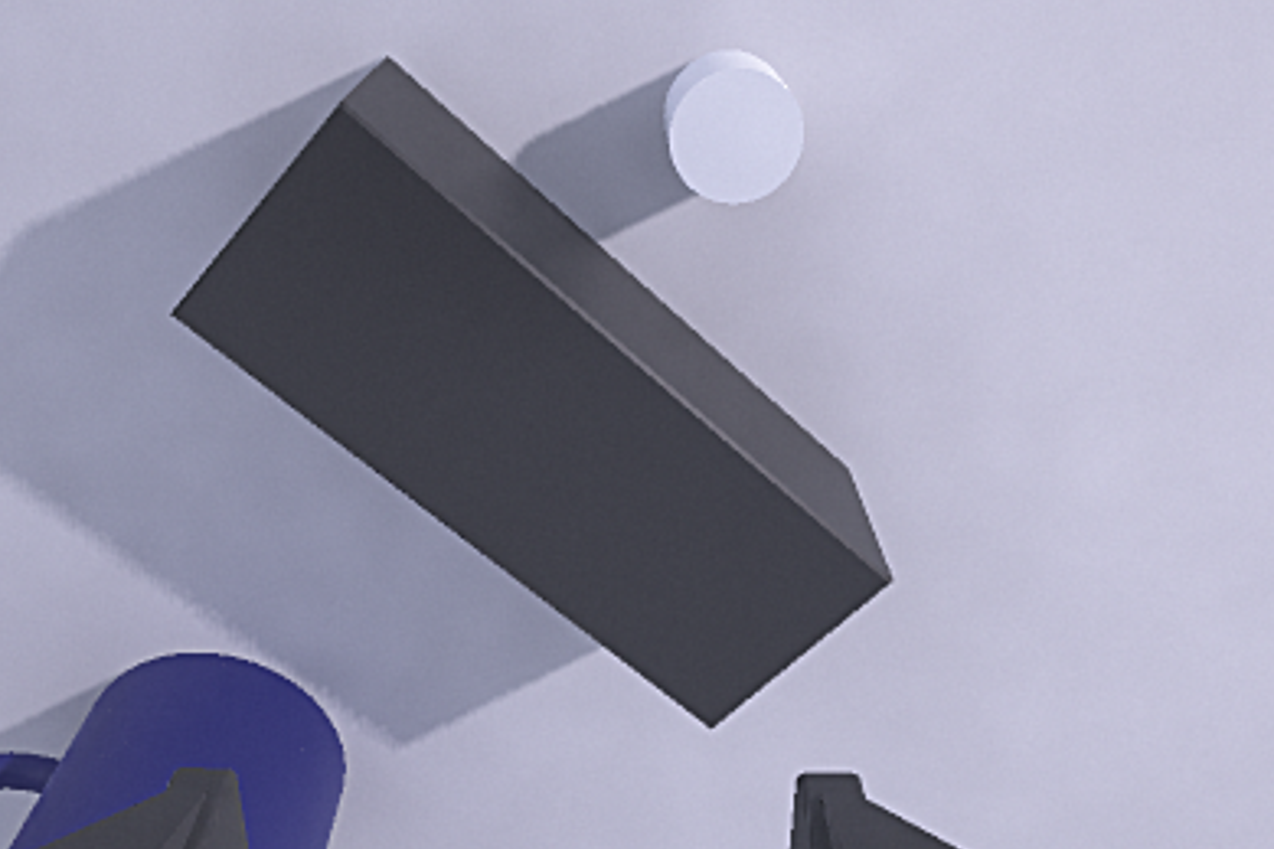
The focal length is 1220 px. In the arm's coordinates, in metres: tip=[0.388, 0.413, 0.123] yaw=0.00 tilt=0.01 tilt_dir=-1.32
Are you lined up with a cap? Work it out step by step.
Cap: at (733, 125)
Going straight down, the gripper lands at: (550, 416)
Offset right in the picture ≈ 0.036 m
Offset up in the picture ≈ 0.050 m
Picture right, in the arm's axes = (cos(yaw), sin(yaw)) = (cos(0.00), sin(0.00)) = (1.000, 0.000)
Picture up, in the arm's axes = (-sin(yaw), cos(yaw)) = (0.000, 1.000)
Move = offset right × picture right + offset up × picture up = 0.036 × (1.000, 0.000) + 0.050 × (0.000, 1.000) = (0.036, 0.050) m
Goal = tip + move = (0.388, 0.413) + (0.036, 0.050) = (0.424, 0.463) m
Length of the move = √(0.036² + 0.050²) = 0.062 m
Lined up (within 0.02 m)? 0.062 ≥ 0.02, so no
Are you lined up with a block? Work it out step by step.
Block: at (537, 400)
Going straight down, the gripper lands at: (550, 416)
Offset right in the picture ≈ -0.003 m
Offset up in the picture ≈ 0.003 m
Picture right, in the arm's axes = (cos(yaw), sin(yaw)) = (cos(0.00), sin(0.00)) = (1.000, 0.000)
Picture up, in the arm's axes = (-sin(yaw), cos(yaw)) = (0.000, 1.000)
Move = offset right × picture right + offset up × picture up = -0.003 × (1.000, 0.000) + 0.003 × (0.000, 1.000) = (-0.003, 0.003) m
Goal = tip + move = (0.388, 0.413) + (-0.003, 0.003) = (0.385, 0.416) m
Length of the move = √((-0.003)² + 0.003²) = 0.004 m
Lined up (within 0.02 m)? 0.004 < 0.02, so yes
